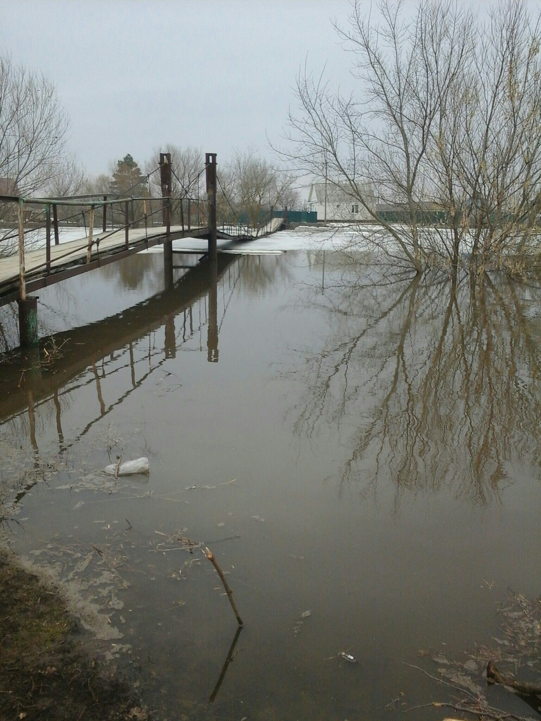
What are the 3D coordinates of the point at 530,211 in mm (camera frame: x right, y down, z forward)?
(5921, -3383, 13812)

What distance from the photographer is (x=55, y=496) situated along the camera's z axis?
3662 millimetres

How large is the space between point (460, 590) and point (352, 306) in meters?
8.46

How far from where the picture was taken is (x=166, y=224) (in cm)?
1438

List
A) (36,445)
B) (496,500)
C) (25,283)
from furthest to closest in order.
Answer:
(25,283) > (36,445) > (496,500)

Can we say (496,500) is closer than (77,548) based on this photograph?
No

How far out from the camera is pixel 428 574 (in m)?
3.03

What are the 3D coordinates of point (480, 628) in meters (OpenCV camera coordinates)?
(0.92, 1.17, 2.66)

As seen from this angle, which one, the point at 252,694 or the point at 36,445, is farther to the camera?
the point at 36,445

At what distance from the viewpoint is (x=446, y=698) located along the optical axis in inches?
89.8

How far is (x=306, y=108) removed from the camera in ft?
46.0

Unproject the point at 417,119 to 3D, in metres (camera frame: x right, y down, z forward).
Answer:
(3.41, -5.60, 14.11)

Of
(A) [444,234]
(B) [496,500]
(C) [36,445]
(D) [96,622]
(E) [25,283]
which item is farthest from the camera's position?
(A) [444,234]

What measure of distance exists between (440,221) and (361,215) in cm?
262

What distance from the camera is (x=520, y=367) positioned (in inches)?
271

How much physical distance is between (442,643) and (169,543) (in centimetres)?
145

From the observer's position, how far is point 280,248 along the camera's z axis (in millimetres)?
24453

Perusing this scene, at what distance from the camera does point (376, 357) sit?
23.8 feet

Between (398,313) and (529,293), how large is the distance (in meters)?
4.07

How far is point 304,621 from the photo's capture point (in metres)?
2.68

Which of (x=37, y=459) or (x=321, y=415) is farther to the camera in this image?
(x=321, y=415)

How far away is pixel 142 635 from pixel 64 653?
31cm

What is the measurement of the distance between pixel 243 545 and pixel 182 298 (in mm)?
9093
